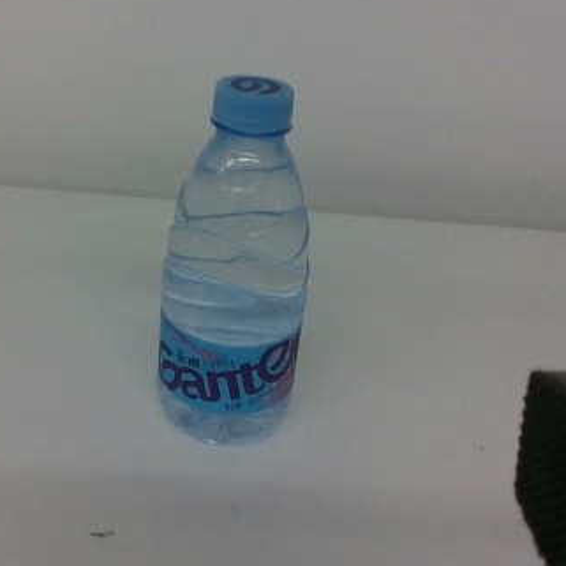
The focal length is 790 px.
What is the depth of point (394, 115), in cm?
60.9
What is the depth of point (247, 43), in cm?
58.3
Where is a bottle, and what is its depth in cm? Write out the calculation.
Location: (235, 263)
Endpoints: (167, 255), (306, 265)
Size in pixels = sqrt((306 - 167)^2 + (265 - 255)^2) = 139 px
Actual size: about 6.0 cm
Distance = focal length * actual size / size in pixels = 790 * 6.0 / 139 = 34.1 cm
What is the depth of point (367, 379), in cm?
43.9
